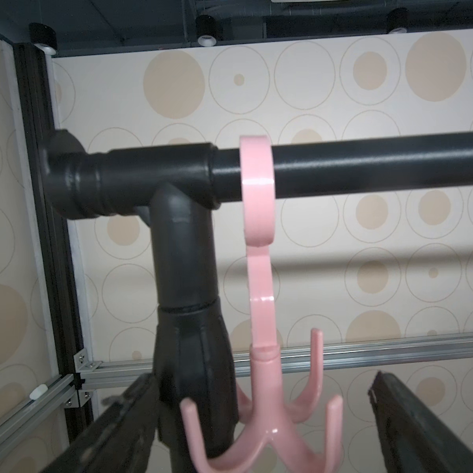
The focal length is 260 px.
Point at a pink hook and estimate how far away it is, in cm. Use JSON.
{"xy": [269, 418], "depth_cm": 9.8}
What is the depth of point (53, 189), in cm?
8.7
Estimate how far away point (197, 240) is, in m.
0.092
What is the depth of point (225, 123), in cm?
45.4
